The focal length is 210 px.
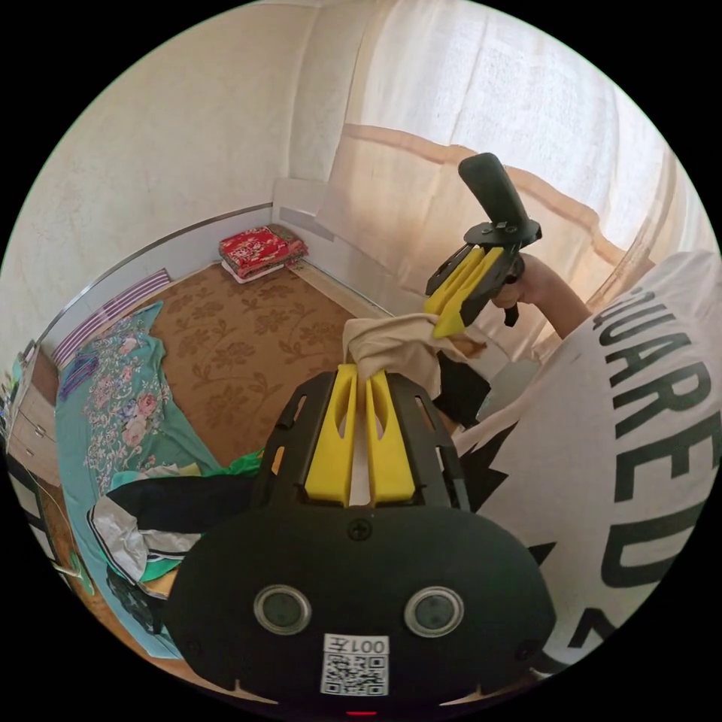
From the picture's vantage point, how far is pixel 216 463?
2.145ft

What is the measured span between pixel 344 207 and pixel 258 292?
79.7cm

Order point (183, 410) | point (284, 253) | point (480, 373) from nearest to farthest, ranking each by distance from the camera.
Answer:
point (183, 410) → point (480, 373) → point (284, 253)

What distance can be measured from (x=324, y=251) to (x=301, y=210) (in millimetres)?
446

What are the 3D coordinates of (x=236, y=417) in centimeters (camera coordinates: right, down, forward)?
(-54.3, 21.2, 78.2)

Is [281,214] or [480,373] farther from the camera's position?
[281,214]

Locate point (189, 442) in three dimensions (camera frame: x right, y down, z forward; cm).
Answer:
(-73.2, 31.2, 66.4)

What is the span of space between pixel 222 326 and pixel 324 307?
0.63 meters

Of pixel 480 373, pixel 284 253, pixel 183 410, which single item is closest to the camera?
pixel 183 410

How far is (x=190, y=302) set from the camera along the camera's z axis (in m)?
1.15

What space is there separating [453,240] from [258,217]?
1.74m

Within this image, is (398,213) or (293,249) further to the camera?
(293,249)

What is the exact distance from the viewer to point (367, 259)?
4.025 ft

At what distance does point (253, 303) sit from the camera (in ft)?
3.98

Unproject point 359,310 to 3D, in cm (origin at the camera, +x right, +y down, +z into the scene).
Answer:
(-3.4, -34.8, 127.7)

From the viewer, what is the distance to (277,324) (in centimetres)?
112.5

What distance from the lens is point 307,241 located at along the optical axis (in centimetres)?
148.4

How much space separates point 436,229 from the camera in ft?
2.75

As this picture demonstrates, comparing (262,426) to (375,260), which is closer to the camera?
(262,426)

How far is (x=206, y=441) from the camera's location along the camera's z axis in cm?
69.3

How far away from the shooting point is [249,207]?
139.3 centimetres

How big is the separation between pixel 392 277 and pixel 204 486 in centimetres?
129.9

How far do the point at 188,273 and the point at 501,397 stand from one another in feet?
8.23
